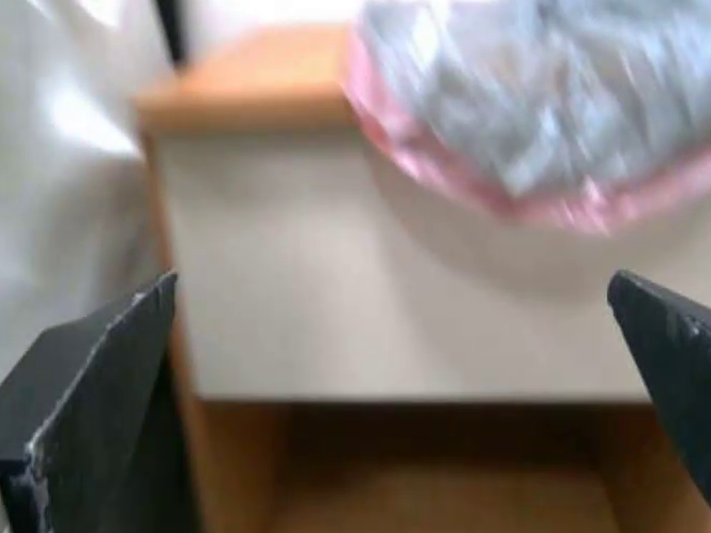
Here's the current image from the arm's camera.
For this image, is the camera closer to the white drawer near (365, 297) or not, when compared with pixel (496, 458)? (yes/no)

Yes

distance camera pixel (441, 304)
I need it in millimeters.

~319mm

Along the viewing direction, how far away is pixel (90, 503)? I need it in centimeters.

~8.6cm

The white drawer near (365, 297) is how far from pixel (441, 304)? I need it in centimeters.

~4.6cm

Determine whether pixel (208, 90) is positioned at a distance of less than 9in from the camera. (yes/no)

No

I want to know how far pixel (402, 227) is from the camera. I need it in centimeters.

~30.4cm

